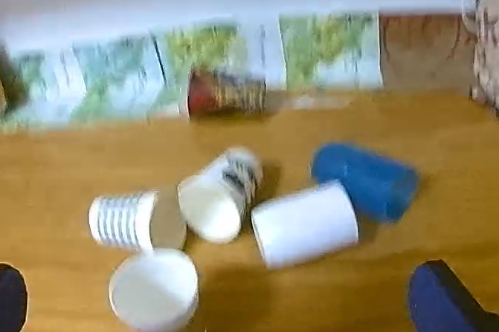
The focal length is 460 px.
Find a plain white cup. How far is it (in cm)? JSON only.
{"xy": [306, 225], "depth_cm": 40.2}
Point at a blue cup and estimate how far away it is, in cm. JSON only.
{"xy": [364, 180], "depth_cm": 42.7}
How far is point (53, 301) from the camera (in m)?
0.431
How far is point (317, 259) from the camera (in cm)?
42.4
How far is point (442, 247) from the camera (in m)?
0.401
